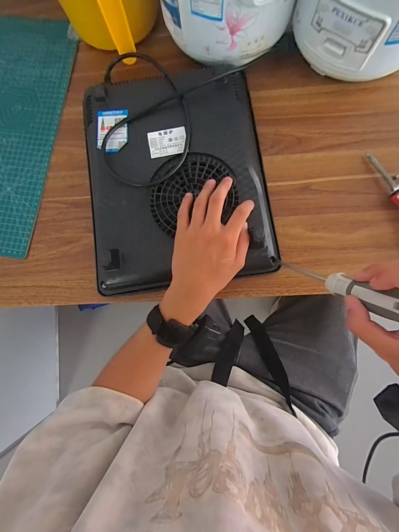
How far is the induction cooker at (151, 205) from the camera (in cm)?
37.7
